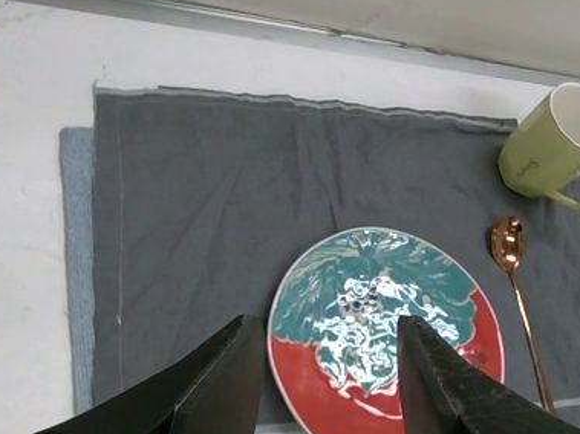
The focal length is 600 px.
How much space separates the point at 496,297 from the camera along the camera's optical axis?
22.25 inches

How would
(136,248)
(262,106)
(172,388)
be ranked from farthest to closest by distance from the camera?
(262,106) > (136,248) > (172,388)

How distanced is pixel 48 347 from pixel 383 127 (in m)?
0.375

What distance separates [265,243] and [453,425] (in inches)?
17.94

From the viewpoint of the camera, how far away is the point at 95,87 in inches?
22.11

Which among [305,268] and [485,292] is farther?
[485,292]

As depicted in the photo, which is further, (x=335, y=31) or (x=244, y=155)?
(x=335, y=31)

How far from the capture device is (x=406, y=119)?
2.090 feet

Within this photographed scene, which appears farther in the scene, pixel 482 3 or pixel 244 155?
pixel 482 3

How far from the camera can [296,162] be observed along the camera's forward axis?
57.6 cm

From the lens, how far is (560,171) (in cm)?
57.7

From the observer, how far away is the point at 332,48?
667 mm

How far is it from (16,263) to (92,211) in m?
0.070

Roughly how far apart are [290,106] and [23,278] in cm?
29.0

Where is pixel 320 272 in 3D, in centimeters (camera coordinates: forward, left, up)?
(52.3, -2.7, -4.9)

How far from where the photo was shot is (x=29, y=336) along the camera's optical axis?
1.483 ft

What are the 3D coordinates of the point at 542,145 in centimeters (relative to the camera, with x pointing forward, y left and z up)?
(57.3, -24.8, 7.0)

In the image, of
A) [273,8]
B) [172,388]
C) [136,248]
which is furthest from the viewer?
[273,8]

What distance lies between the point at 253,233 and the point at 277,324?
0.088 m

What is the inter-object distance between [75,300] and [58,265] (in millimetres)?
32

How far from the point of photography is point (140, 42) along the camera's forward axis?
0.601 m

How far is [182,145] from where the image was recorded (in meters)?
0.555

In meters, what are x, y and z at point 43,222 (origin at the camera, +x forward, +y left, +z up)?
(0.494, 0.194, -0.005)
